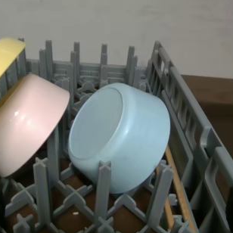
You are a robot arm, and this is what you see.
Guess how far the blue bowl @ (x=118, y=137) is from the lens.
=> 0.218 m
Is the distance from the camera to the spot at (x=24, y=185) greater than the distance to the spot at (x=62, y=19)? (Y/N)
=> N
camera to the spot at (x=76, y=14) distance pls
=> 0.537 m
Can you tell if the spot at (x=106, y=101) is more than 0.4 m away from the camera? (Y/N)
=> N
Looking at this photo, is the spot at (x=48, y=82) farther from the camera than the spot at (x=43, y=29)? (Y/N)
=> N
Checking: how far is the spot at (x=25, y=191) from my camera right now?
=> 0.254 m
